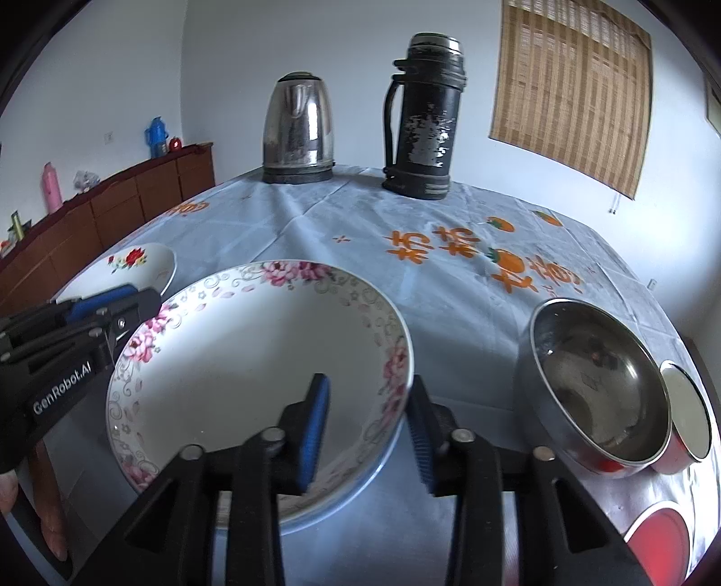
1. The table at (451, 280) is how far from the camera, in inches?
about 10.5 in
2. Locate a pink-flowered plate and estimate the distance from the camera (inches).
(253, 361), 6.5 in
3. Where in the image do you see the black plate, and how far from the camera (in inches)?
I'd need a view that shows the black plate, and this one doesn't.
4. Measure how far point (219, 354) and point (401, 515) are from each other. (in inches)
about 5.8 in
